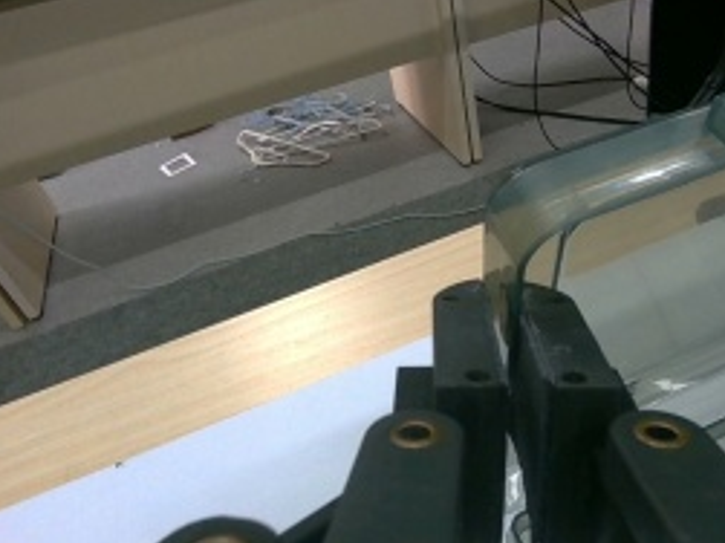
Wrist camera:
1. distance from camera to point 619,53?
The camera is separated from point 619,53 by 1.83 m.
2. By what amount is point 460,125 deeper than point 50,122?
Along the optical axis, point 460,125 lies beyond point 50,122 by 0.32 m.
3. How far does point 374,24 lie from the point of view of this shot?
Point 374,24 sits 1.52 m from the camera.
